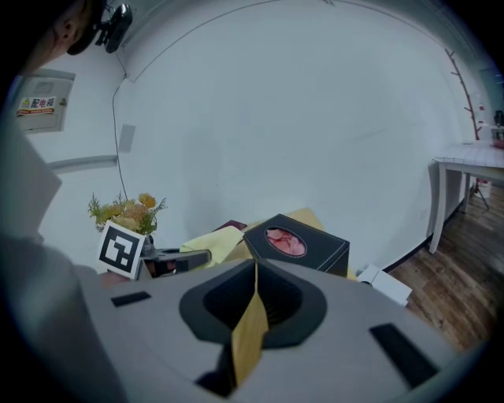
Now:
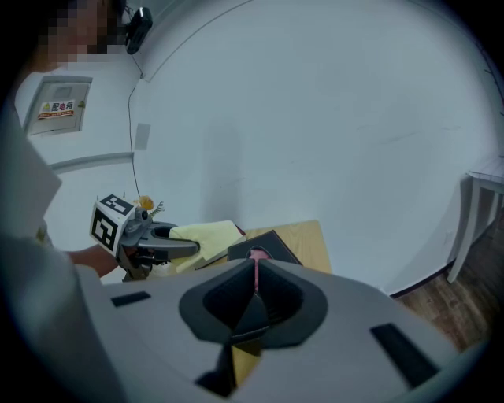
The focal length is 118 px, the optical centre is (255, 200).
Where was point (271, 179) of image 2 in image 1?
[266, 173]
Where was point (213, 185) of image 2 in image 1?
[207, 184]
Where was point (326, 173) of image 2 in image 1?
[313, 166]
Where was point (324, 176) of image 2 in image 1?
[311, 169]
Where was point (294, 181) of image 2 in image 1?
[286, 174]
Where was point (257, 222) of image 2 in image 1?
[254, 215]
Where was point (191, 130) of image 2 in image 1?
[183, 130]
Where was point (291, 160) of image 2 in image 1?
[283, 156]
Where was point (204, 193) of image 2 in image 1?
[198, 192]
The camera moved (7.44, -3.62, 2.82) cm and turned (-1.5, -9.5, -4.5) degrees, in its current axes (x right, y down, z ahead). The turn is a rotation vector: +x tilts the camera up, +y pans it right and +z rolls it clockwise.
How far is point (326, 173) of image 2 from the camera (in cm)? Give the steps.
In image 1: (313, 166)
Lens distortion: too large to triangulate
Depth ≈ 37.6 cm
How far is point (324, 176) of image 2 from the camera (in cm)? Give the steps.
In image 1: (311, 169)
Lens distortion: too large to triangulate
Depth ≈ 38.2 cm
